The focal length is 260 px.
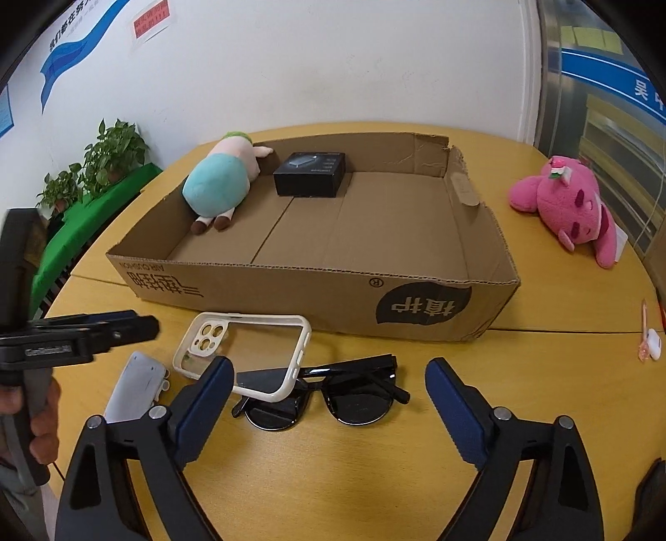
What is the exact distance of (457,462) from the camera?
0.466 ft

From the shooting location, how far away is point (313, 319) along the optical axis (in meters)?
0.218

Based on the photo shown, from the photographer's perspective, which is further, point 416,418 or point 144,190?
point 144,190

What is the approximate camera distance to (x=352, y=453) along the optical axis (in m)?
0.161

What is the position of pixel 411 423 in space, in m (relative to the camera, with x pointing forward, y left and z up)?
(0.170, -0.062, -0.106)

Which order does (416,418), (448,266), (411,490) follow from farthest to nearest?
(448,266), (416,418), (411,490)

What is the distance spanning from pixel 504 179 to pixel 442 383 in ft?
1.700

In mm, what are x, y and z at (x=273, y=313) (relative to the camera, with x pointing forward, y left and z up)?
(225, 51, -24)

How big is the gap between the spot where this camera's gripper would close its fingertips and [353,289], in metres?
0.059

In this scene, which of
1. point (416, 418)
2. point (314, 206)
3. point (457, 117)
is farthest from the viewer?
point (457, 117)

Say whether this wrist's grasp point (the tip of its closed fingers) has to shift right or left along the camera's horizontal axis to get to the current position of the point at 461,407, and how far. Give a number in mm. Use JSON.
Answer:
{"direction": "right", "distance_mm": 45}

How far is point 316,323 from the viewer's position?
0.223 metres

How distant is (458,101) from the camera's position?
0.589 meters

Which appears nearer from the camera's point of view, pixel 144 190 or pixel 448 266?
pixel 448 266

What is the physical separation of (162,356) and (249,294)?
14.1cm

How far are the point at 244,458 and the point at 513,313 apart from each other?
288 millimetres

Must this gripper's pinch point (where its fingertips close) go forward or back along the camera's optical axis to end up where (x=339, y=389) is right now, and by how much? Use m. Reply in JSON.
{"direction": "forward", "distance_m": 0.062}

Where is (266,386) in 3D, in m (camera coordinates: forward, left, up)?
(0.186, 0.050, -0.078)

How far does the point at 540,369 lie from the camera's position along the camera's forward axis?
172 mm

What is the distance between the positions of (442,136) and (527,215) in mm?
195

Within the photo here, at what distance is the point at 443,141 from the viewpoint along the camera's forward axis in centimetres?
35.2

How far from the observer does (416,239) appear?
29.4 cm

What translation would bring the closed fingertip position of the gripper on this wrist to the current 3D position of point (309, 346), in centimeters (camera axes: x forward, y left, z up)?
(9.8, 2.0, -1.7)

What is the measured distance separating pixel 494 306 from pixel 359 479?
6.37 inches

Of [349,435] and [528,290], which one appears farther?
[528,290]

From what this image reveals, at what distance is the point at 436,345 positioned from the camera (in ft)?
0.690

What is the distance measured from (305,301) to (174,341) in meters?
0.171
